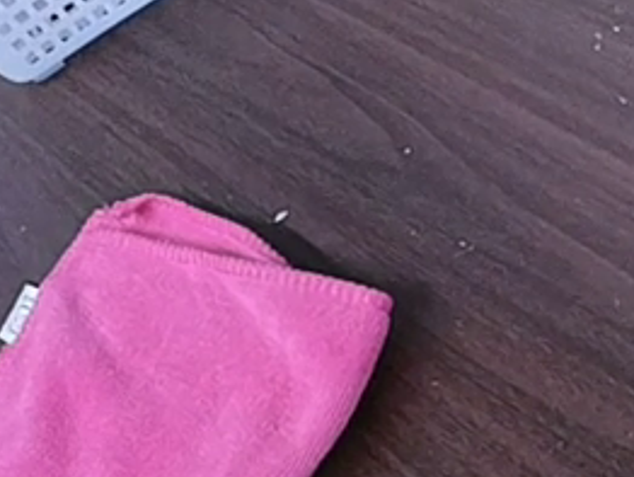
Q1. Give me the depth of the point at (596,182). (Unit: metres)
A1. Approx. 0.273 m

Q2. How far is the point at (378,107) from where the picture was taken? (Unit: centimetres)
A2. Approx. 32.6 cm

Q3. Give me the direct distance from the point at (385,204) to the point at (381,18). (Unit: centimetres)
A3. Approx. 10.4 cm

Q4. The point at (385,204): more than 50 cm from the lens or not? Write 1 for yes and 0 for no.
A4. 0

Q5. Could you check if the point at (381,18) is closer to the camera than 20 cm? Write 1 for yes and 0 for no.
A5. 0

